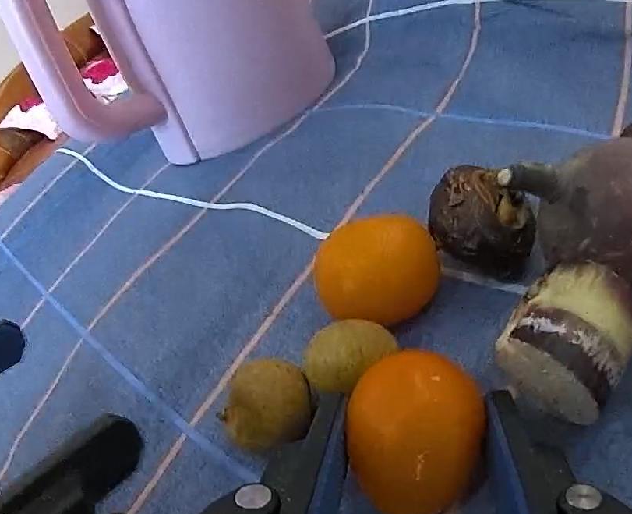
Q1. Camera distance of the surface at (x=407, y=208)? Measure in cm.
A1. 18.6 centimeters.

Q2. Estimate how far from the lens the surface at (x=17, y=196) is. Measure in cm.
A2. 34.4 centimeters.

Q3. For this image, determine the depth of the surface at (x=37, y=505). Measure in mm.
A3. 86 millimeters.

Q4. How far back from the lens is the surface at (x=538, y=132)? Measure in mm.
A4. 191 millimeters.

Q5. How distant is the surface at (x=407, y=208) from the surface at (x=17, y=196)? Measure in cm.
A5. 33.2 centimeters.

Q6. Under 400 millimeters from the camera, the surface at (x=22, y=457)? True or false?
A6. True.

